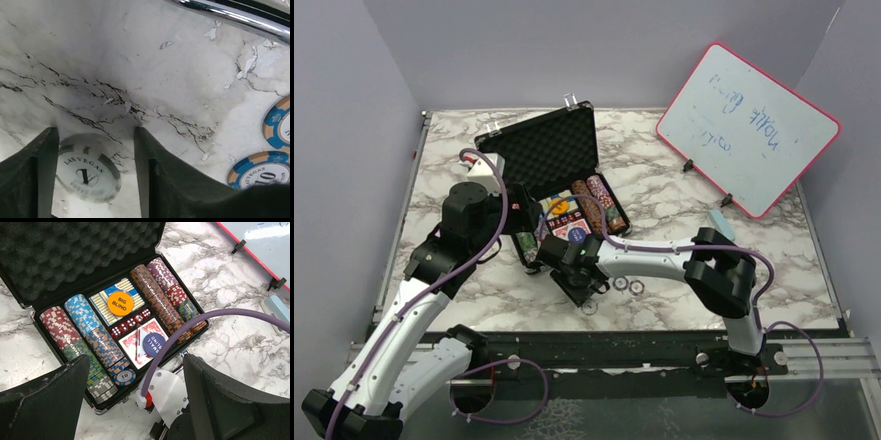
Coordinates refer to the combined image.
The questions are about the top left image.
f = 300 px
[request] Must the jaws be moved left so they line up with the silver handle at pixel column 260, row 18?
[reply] no
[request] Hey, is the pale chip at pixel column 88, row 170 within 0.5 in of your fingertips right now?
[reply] no
